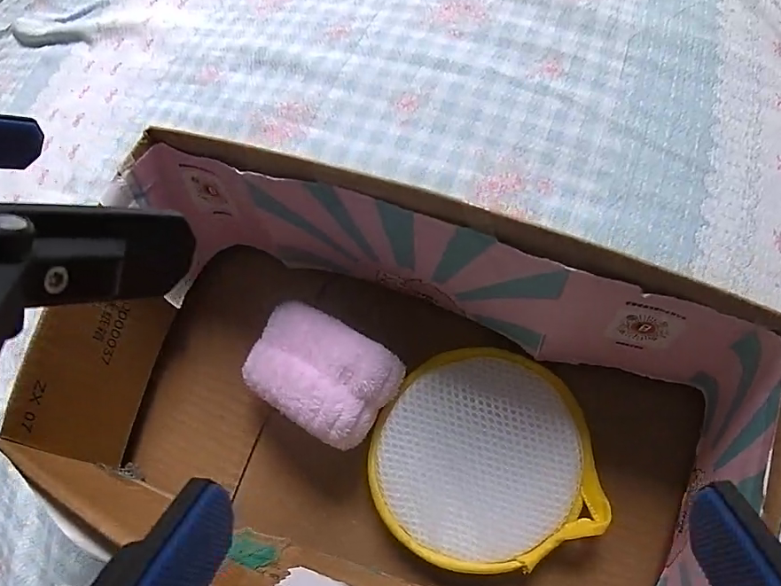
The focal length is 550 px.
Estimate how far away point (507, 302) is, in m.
0.242
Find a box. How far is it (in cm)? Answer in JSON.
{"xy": [132, 400], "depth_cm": 26.3}
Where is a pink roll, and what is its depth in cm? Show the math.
Location: (309, 363)
Edges: (294, 422), (348, 327)
Size in the image = sqrt((348 - 294)^2 + (422 - 327)^2) = 109 px
Physical size: about 4.9 cm
Depth = focal length * physical size / size in the image = 550 * 4.9 / 109 = 24.7 cm
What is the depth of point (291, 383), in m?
0.237
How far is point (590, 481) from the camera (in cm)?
24.2
